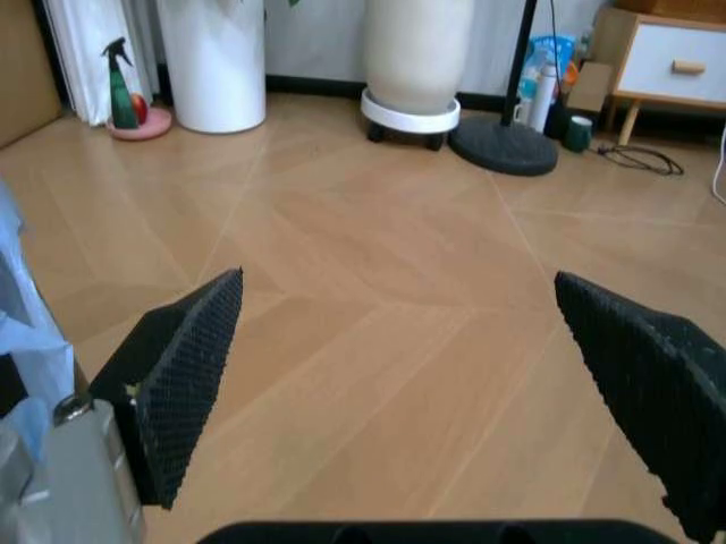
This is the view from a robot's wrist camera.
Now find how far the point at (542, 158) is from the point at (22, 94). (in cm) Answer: Straight line: 181.0 cm.
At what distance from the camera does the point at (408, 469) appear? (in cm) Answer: Roughly 55.0 cm.
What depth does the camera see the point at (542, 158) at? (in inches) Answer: I'd estimate 52.7 in.
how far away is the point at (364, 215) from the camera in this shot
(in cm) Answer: Estimated at 104.3 cm.
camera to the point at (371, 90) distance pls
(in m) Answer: Its depth is about 1.386 m.
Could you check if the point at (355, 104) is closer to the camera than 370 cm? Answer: Yes
